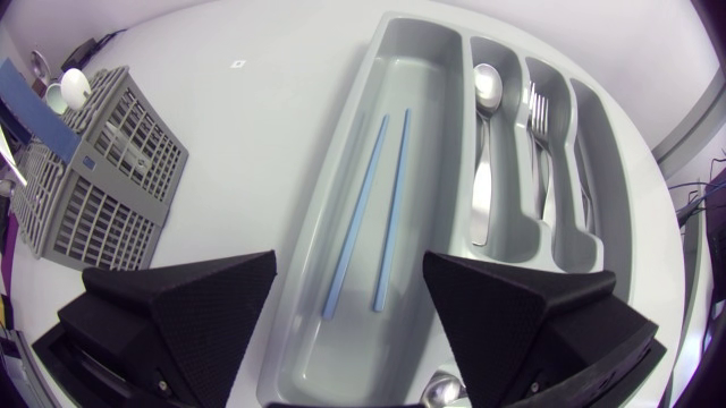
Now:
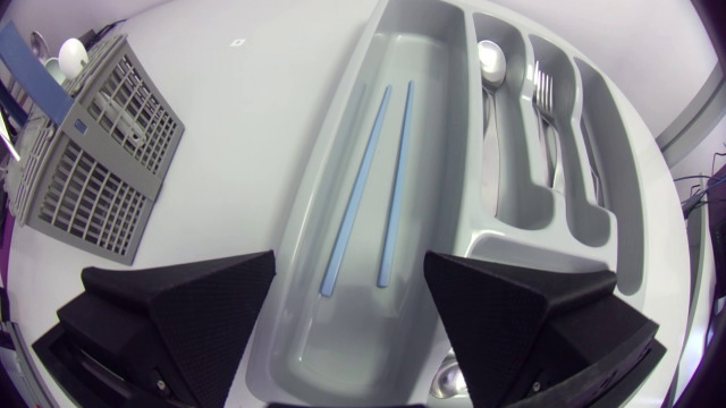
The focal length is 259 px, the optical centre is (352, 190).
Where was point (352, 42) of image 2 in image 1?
[350, 66]
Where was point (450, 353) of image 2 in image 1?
[441, 366]
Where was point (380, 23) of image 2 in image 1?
[380, 48]
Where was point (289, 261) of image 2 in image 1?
[295, 294]
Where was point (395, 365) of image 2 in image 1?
[389, 380]
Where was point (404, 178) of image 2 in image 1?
[399, 209]
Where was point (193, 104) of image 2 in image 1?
[196, 129]
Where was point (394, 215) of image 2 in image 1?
[389, 246]
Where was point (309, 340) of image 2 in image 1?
[312, 358]
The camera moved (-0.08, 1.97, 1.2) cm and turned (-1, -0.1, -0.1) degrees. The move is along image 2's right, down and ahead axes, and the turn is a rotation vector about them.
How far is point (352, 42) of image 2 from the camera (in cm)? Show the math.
Match in image 1: (350, 66)
Lens distortion: too large to triangulate
Depth ≈ 25.3 cm
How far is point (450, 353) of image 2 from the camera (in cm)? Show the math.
Match in image 1: (441, 366)
Lens distortion: too large to triangulate
Depth ≈ 12.5 cm
